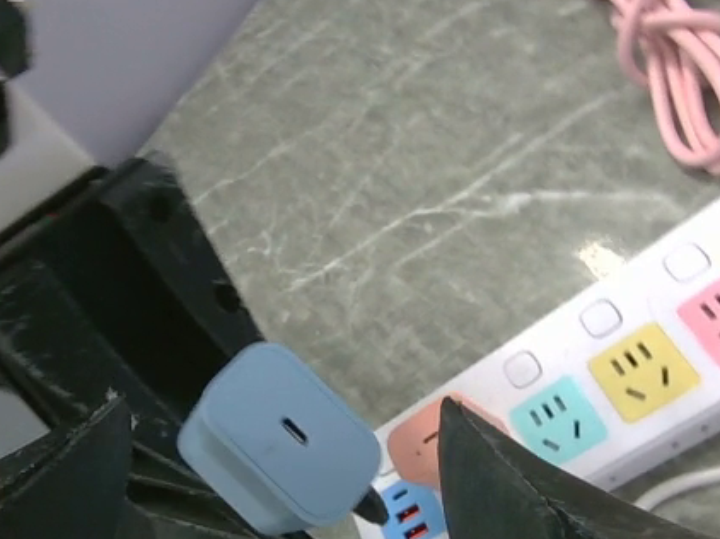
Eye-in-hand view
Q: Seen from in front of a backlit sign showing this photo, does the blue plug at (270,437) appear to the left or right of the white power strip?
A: Left.
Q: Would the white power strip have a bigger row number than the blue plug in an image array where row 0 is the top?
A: No.
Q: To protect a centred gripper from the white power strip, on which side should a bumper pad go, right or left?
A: Right.
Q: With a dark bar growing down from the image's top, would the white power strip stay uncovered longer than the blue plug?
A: No.
